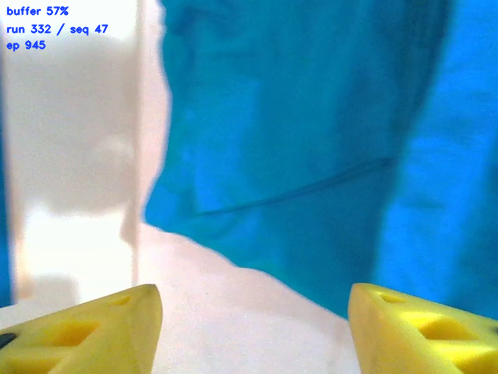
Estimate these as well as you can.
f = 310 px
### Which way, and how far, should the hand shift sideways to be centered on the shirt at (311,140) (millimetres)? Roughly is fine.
33 to the right

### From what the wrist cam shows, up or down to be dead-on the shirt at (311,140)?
up

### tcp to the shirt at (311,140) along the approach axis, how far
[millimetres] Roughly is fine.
97

